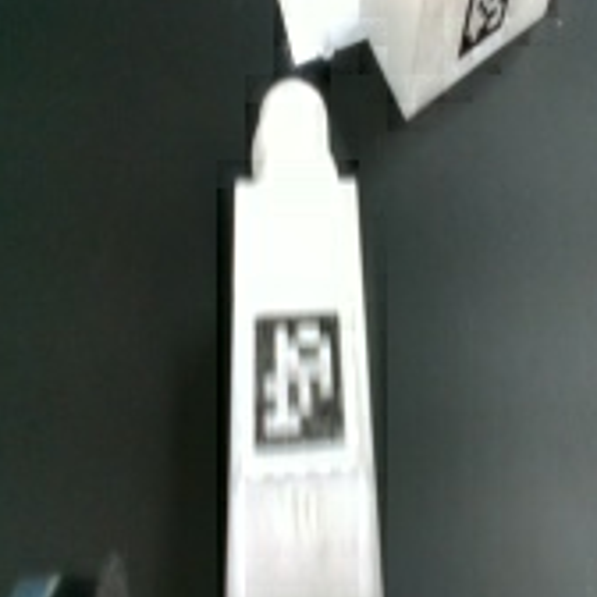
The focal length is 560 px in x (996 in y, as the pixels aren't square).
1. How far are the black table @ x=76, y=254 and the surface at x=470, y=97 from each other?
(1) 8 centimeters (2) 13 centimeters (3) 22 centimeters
2
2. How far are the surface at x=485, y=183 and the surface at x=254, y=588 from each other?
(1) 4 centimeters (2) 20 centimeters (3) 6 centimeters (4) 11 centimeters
4
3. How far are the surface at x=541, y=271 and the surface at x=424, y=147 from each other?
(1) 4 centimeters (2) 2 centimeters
1
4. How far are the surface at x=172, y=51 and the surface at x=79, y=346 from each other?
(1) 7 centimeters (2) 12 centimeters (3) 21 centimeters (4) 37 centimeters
1
